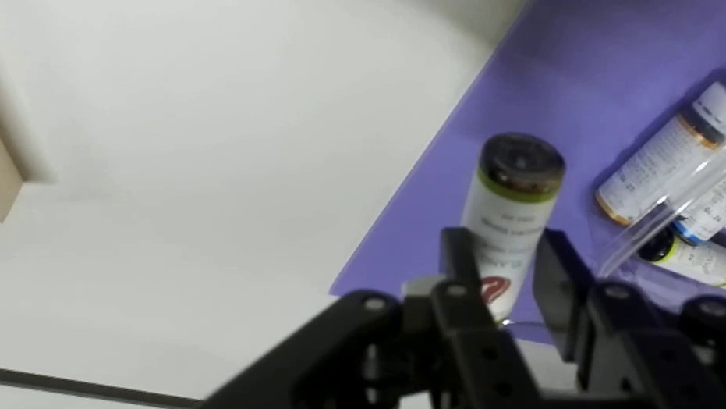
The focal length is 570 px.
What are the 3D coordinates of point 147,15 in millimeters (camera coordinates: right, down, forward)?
(-80, -71, 221)

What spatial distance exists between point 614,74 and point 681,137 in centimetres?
4.3

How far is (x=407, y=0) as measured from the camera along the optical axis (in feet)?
0.725

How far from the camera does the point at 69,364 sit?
0.380m

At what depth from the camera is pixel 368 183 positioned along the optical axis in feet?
0.934

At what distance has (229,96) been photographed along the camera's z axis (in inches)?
9.72

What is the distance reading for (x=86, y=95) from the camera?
244 millimetres

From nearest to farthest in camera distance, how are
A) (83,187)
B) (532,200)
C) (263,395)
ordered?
(263,395) → (532,200) → (83,187)

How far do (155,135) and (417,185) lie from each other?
12.3cm

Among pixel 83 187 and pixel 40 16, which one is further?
pixel 83 187

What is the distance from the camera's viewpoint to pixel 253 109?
252 mm

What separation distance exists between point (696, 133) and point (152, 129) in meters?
0.241

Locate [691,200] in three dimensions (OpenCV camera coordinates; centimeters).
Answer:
(16.1, -0.2, 27.1)

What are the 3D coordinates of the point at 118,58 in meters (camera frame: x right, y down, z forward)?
(-0.096, -0.058, 0.233)

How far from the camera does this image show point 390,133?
0.867ft

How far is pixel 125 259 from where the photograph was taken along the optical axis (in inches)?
12.35

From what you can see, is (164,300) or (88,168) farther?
(164,300)

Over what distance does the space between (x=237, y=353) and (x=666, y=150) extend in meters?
0.284

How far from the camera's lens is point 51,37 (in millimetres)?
226

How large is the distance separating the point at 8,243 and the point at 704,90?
347mm

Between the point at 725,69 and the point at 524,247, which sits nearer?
the point at 524,247

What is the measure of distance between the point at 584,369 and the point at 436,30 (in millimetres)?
149

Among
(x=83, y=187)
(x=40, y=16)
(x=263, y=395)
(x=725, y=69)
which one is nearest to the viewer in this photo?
(x=263, y=395)
